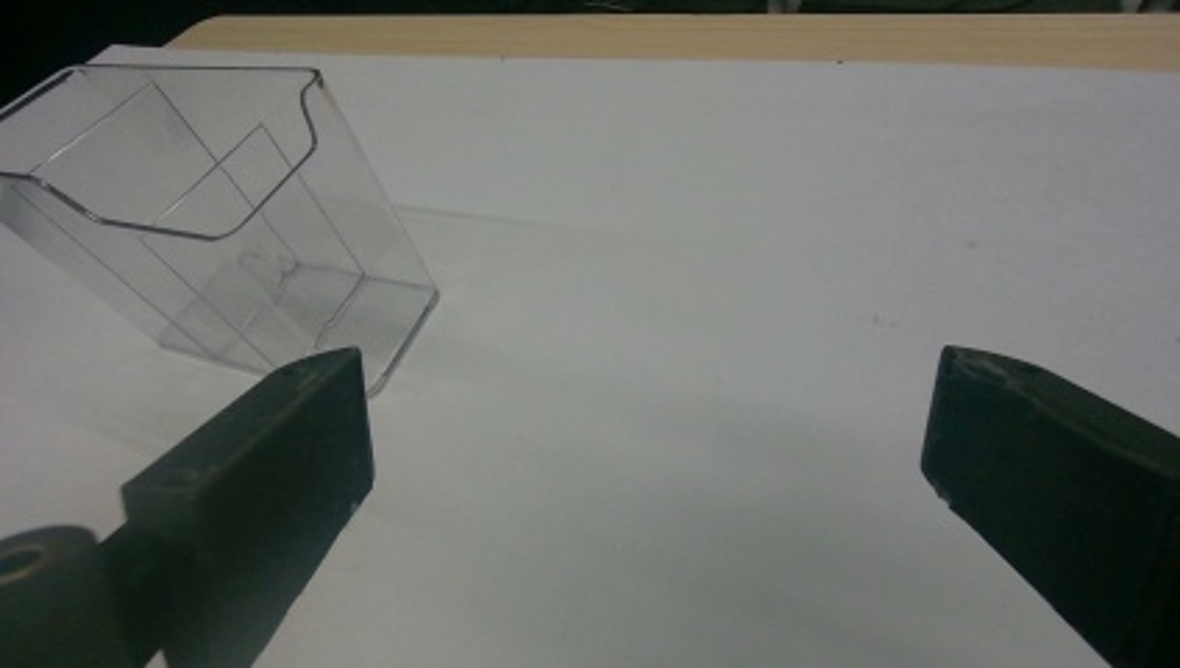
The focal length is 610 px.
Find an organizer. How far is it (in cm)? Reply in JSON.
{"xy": [190, 160], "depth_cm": 22.9}
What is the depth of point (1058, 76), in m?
0.272
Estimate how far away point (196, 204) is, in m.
0.194
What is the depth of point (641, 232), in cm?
26.0
